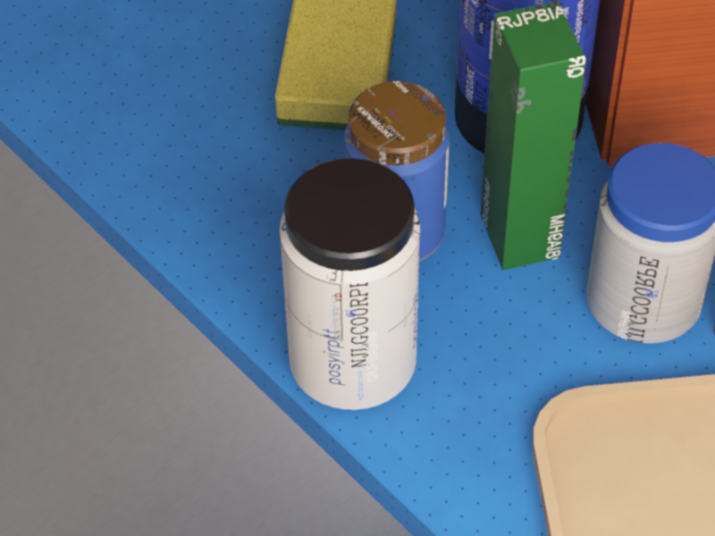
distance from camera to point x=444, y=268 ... 112.5 cm
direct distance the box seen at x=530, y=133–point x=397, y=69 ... 23.0 cm
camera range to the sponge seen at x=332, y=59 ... 120.0 cm
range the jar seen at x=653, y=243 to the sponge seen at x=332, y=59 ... 29.5 cm
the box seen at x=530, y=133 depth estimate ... 102.3 cm
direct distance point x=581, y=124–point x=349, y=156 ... 20.2 cm
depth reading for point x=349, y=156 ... 106.4 cm
